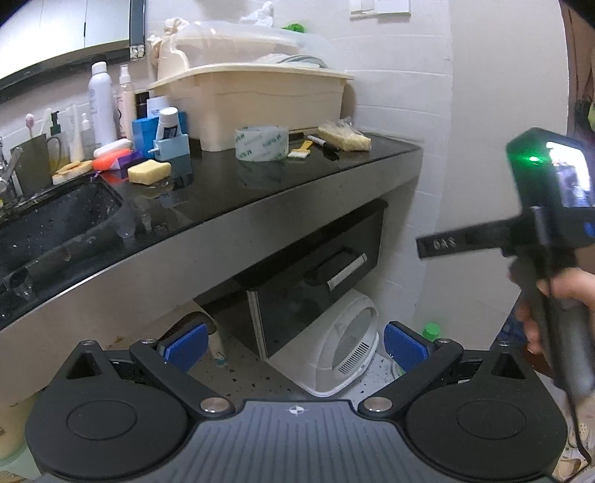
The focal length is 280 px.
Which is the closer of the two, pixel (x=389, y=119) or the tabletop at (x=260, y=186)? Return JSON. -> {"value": "tabletop at (x=260, y=186)"}
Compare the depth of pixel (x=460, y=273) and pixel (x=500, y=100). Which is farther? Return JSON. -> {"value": "pixel (x=460, y=273)"}
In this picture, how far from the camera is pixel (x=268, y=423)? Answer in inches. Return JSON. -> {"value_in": 2.1}
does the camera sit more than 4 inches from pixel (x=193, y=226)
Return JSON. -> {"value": true}
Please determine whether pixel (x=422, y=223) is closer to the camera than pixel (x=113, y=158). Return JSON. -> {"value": false}
